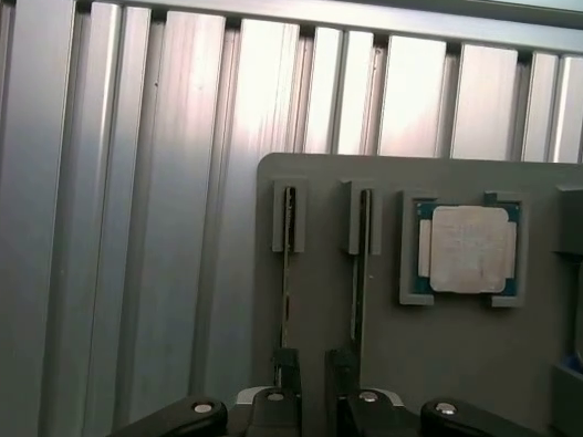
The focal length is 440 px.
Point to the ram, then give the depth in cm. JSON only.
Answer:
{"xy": [288, 271], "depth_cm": 21.0}

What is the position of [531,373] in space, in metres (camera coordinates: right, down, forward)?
(0.128, 0.083, 0.233)

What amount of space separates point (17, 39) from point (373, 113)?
194 millimetres

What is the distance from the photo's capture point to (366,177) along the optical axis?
0.750 feet

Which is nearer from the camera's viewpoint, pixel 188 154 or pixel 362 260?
pixel 362 260

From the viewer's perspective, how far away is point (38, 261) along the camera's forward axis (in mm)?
228

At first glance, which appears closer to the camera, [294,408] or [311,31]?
[294,408]

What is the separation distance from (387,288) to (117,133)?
0.165 metres

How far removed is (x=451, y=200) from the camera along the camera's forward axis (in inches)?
8.98

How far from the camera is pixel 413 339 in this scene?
229mm

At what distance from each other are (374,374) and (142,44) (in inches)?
8.41

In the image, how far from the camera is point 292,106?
23.5cm

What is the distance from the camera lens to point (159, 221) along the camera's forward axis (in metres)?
0.231

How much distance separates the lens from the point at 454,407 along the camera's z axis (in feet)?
0.328

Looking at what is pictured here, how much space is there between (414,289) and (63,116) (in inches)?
8.02

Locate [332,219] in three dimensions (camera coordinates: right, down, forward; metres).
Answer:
(0.021, 0.001, 0.227)

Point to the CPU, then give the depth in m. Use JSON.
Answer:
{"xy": [469, 249], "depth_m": 0.217}

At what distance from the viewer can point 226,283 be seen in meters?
0.231

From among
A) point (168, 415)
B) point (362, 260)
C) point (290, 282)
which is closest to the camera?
point (168, 415)
